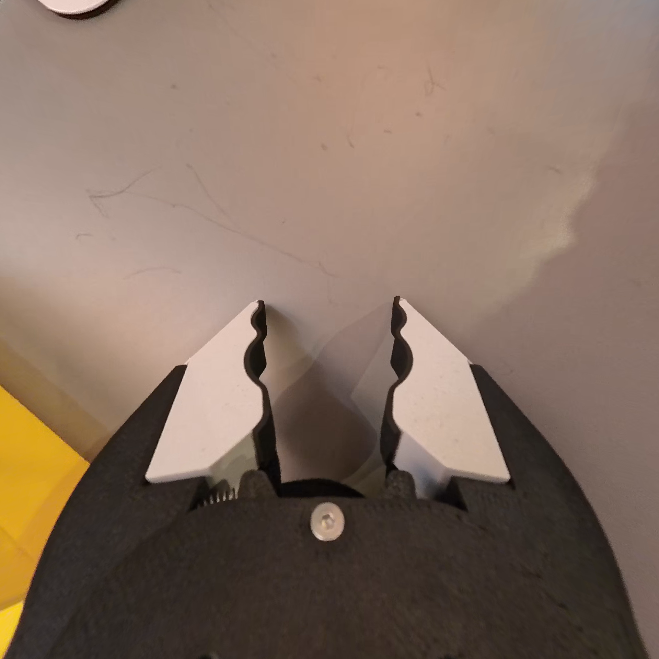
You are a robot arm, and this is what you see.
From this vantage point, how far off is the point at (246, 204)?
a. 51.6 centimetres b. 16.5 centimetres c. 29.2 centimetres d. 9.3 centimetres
b.
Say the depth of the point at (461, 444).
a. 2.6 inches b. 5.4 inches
a.
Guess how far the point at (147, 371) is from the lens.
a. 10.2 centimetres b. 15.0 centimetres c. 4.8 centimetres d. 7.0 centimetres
b.
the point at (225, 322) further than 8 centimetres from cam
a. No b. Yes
b.
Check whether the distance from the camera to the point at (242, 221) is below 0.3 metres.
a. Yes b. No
a.
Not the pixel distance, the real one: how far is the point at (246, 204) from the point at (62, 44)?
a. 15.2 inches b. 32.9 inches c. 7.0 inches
c.
